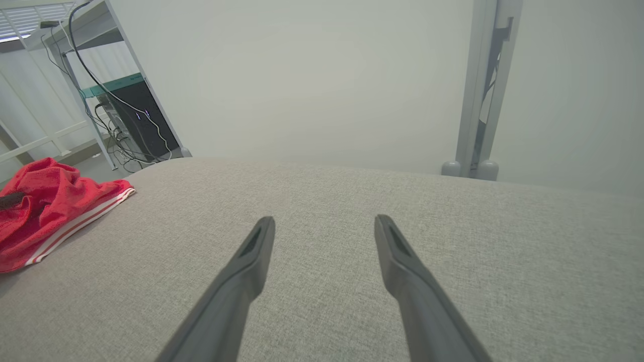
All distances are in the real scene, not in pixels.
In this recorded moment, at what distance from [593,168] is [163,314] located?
705 mm

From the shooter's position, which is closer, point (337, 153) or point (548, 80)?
point (548, 80)

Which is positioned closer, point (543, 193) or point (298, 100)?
point (543, 193)

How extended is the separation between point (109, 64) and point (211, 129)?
1950mm

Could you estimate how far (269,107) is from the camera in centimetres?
70.4

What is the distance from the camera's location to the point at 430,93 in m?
0.50

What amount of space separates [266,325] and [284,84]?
610 mm

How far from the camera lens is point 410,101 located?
1.728 feet

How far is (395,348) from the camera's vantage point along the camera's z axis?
144mm

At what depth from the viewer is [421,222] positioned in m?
0.23

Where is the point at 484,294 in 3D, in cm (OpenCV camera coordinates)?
(10.8, 6.2, 16.1)

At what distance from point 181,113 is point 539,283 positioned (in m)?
1.05

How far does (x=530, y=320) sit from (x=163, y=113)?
1153 mm

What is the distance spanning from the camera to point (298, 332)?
16.2cm

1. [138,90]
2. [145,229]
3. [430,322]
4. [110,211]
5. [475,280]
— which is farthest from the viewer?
[138,90]

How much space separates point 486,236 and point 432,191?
0.08 m

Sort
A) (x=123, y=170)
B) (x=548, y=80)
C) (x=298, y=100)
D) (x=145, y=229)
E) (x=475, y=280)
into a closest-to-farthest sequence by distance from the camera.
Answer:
(x=475, y=280)
(x=145, y=229)
(x=548, y=80)
(x=298, y=100)
(x=123, y=170)

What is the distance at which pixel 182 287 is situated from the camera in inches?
8.33

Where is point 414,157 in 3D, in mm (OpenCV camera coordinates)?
(225, -104, 597)

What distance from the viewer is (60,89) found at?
200.9 cm

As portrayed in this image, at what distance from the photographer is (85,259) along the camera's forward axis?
0.901ft

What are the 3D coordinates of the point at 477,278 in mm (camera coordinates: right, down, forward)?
(109, 55, 172)

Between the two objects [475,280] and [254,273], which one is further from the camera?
[475,280]
